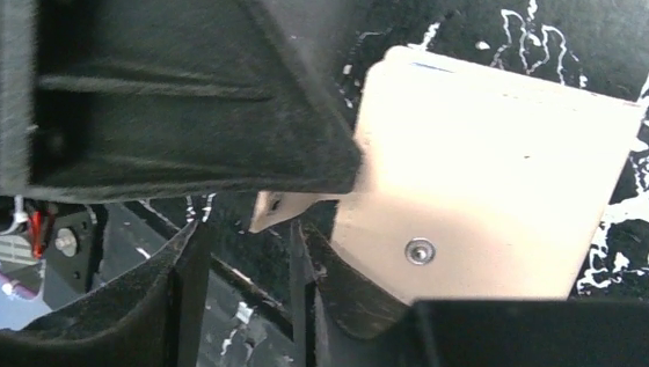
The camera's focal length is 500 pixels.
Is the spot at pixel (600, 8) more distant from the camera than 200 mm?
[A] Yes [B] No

B

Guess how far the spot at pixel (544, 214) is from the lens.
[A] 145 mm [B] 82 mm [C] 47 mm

A

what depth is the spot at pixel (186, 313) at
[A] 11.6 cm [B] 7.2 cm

A

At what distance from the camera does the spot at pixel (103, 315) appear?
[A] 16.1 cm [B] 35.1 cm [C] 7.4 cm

C

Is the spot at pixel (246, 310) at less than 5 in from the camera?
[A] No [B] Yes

A

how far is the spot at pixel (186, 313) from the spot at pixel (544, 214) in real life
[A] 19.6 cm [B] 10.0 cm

B

